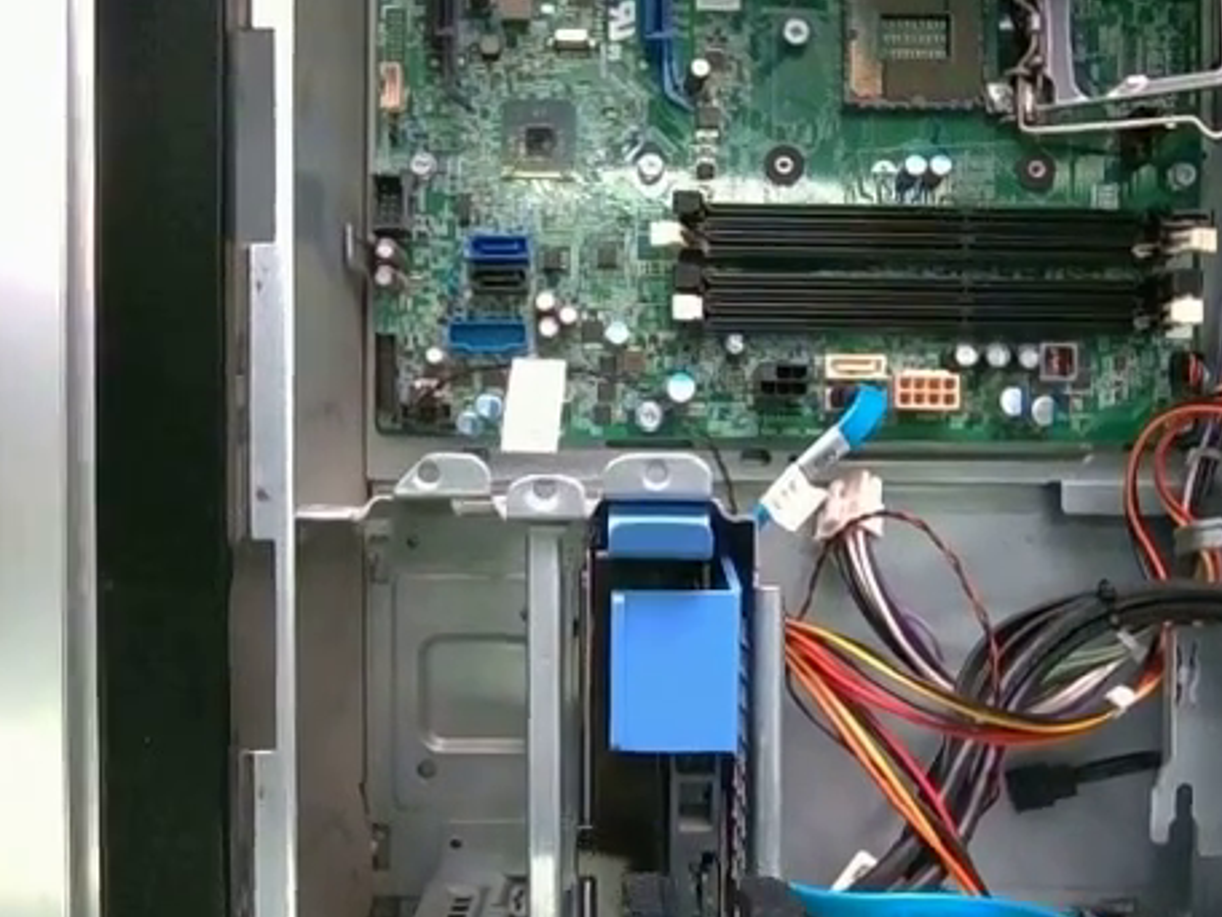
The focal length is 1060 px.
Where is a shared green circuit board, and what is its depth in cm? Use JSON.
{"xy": [537, 127], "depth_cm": 30.5}
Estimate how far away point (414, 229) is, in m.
0.30
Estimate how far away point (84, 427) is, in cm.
32.4
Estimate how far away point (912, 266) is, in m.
0.31
